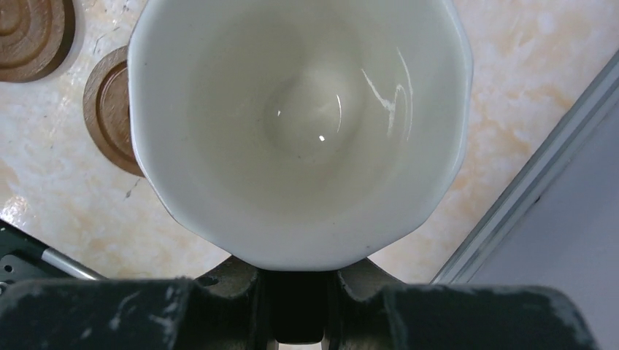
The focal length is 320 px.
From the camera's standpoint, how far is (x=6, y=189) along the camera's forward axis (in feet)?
0.91

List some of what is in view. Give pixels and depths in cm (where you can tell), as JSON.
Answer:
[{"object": "sixth cup", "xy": [299, 124]}, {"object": "metal frame rail", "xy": [540, 182], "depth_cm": 31.5}]

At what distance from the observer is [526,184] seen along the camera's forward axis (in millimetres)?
306

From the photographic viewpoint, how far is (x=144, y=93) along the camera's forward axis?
7.3 cm

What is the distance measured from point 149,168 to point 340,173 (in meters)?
0.05

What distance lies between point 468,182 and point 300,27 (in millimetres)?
251

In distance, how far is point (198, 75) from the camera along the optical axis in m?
0.08

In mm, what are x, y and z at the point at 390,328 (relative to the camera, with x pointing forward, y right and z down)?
(31, 8, 15)

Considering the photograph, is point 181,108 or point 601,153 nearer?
point 181,108

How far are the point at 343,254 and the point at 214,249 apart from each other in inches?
9.44

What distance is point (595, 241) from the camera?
28.7 centimetres

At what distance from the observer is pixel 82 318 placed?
31 millimetres

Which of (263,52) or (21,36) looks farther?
(21,36)

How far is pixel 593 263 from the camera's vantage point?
280 mm

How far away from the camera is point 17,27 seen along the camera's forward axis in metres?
0.24

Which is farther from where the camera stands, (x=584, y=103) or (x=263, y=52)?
(x=584, y=103)

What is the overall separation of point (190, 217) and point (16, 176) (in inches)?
11.98

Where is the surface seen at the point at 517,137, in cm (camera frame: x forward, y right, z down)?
(28.0, 18.6, -3.6)
